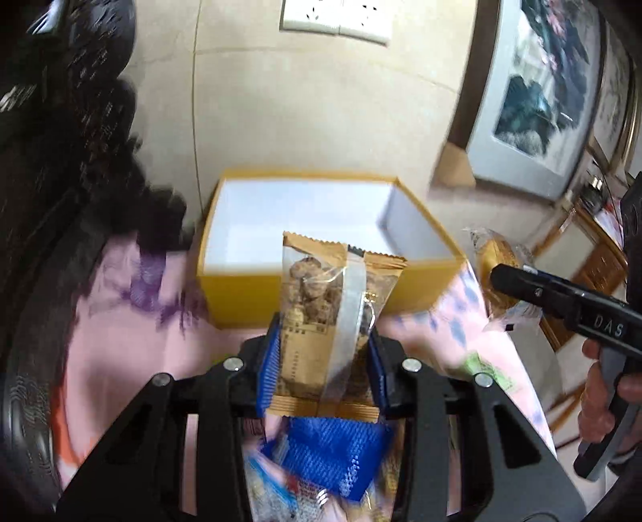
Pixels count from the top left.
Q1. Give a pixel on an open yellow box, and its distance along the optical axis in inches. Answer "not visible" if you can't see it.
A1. (321, 224), 19.0 inches

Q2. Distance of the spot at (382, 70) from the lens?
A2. Approx. 12.3 inches.

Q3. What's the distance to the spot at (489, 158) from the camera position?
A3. Approx. 16.7 inches.

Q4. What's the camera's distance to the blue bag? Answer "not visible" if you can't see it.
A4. Approx. 6.6 inches.

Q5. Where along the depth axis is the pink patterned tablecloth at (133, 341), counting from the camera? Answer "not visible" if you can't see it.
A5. Approx. 9.8 inches.

